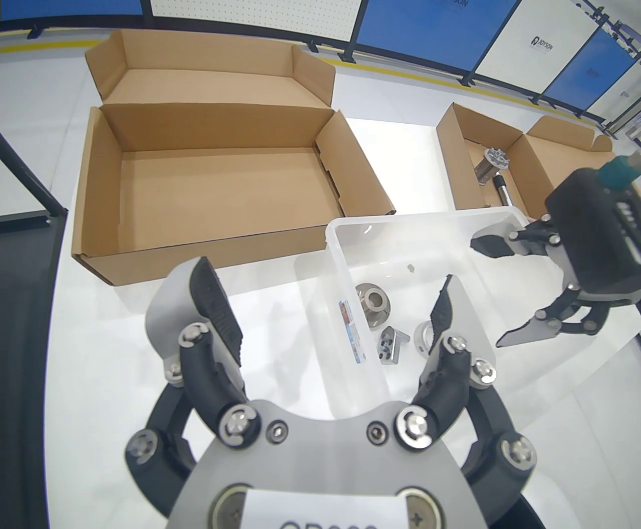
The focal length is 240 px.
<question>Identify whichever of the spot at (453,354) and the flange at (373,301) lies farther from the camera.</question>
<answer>flange at (373,301)</answer>
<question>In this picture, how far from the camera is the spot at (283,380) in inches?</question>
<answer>9.7</answer>
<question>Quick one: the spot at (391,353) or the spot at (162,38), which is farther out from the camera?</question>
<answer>spot at (162,38)</answer>
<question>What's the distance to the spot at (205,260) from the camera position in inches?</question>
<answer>4.1</answer>
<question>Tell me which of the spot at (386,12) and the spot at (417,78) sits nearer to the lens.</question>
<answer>spot at (386,12)</answer>
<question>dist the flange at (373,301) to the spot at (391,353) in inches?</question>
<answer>2.5</answer>
